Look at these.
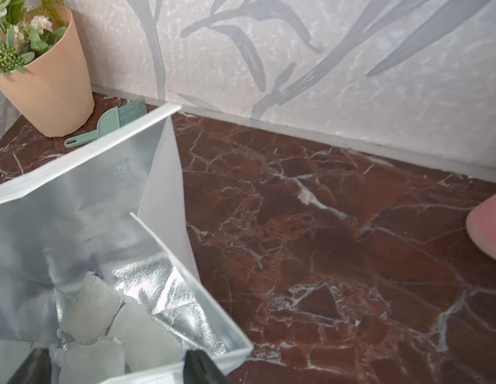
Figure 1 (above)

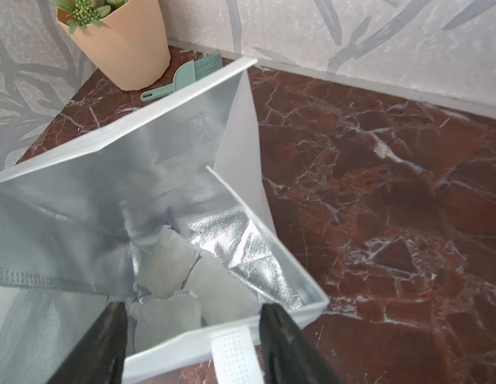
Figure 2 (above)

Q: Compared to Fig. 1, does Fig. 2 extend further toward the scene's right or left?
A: left
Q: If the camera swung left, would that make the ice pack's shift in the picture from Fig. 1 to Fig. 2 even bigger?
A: yes
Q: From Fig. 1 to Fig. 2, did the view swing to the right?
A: no
